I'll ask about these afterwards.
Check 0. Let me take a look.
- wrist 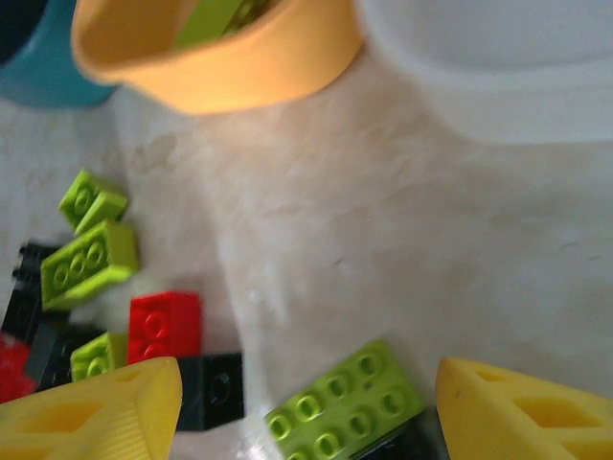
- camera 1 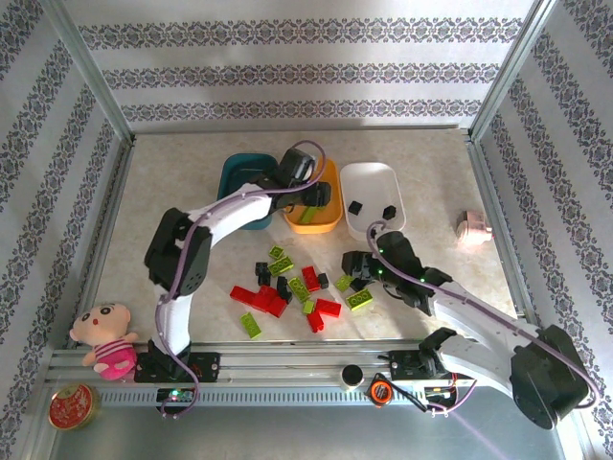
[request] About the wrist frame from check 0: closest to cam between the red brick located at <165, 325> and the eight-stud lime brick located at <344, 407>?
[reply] the eight-stud lime brick
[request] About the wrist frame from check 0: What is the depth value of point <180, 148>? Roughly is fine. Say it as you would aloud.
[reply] twenty-four centimetres
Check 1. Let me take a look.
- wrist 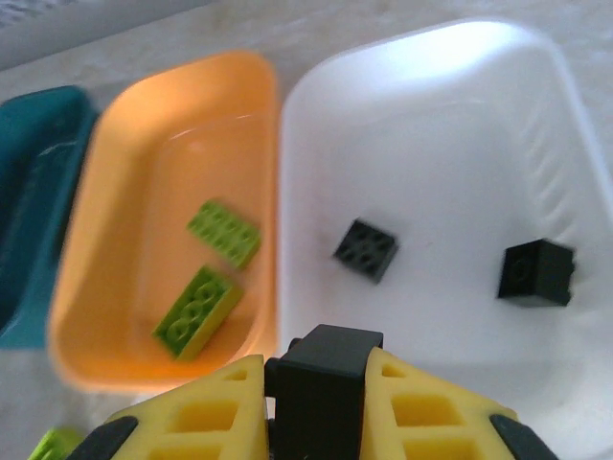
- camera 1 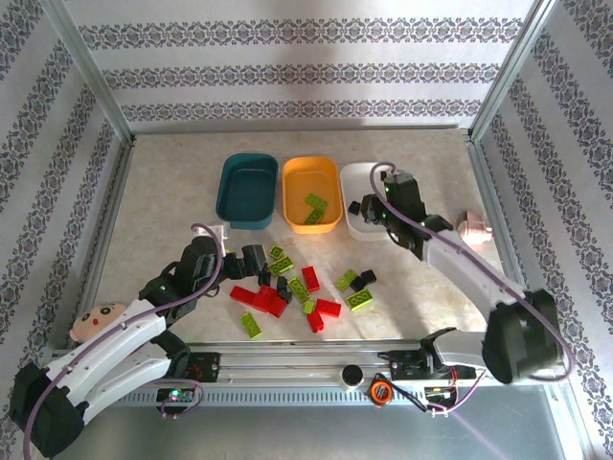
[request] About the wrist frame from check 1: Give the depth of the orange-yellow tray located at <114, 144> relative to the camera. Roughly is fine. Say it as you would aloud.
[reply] thirty-two centimetres
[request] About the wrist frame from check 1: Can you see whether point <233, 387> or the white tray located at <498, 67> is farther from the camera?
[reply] the white tray located at <498, 67>
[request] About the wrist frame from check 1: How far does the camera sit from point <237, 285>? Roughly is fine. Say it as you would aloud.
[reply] twenty-eight centimetres
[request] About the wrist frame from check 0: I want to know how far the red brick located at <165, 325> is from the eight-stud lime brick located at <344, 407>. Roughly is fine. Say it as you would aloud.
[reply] ten centimetres
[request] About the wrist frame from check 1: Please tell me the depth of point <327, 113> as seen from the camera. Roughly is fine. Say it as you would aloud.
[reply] twenty-eight centimetres
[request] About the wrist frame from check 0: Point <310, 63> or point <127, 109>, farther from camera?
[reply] point <127, 109>
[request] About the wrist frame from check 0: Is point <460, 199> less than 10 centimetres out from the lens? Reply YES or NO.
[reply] NO
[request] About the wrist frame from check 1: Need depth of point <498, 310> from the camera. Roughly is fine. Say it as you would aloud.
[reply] twenty-two centimetres
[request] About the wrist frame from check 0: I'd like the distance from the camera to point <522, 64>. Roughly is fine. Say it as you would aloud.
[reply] sixteen centimetres
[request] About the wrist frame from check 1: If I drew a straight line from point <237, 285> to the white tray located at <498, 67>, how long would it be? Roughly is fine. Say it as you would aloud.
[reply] twenty-three centimetres
